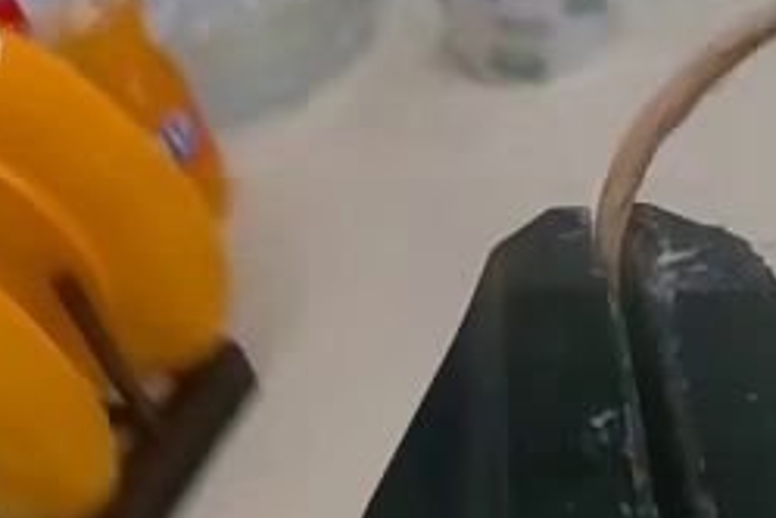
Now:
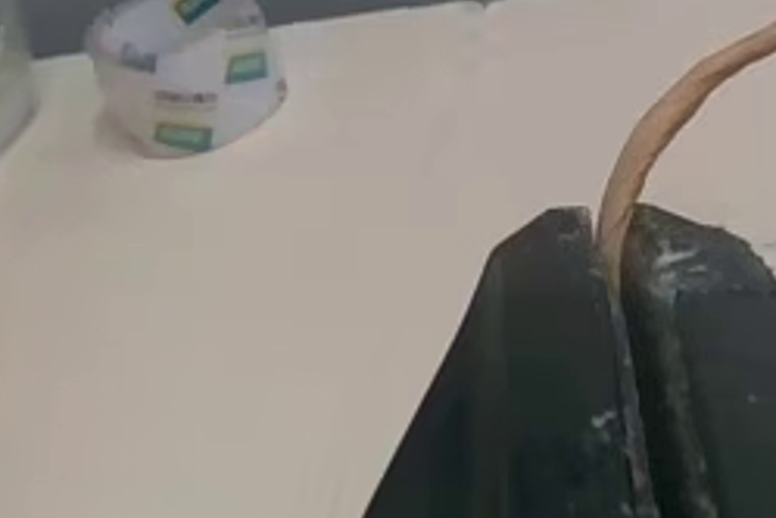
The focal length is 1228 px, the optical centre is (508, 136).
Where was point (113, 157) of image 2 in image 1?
[448, 81]
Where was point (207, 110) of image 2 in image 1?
[542, 38]
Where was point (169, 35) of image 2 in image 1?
out of view
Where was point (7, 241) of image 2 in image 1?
[350, 154]
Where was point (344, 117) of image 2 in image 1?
[681, 53]
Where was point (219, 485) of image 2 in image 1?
hidden
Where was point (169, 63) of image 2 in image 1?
out of view
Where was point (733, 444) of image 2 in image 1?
on the gripper
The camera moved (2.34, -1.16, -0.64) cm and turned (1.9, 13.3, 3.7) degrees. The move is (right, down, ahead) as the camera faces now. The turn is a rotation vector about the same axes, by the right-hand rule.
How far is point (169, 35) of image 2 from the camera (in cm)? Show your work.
In image 1: out of view, so can't triangulate
Estimated depth: about 61.1 cm
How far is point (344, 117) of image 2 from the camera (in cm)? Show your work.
In image 1: (681, 53)
Lens distortion: small
Without the rotation = (681, 53) rotated by (-1.9, -13.3, -3.7) degrees = (390, 93)
Parallax in x = 390 - 344 = 46 px
Pixels from centre = 390 - 508 = -118 px
Depth = (focal length * move right - pixels from centre * move ahead) / parallax = (1228 * 2.34 - (-118) * (-0.64)) / 46 = (2873.52 - 75.52) / 46 = 2798 / 46 = 60.8 cm
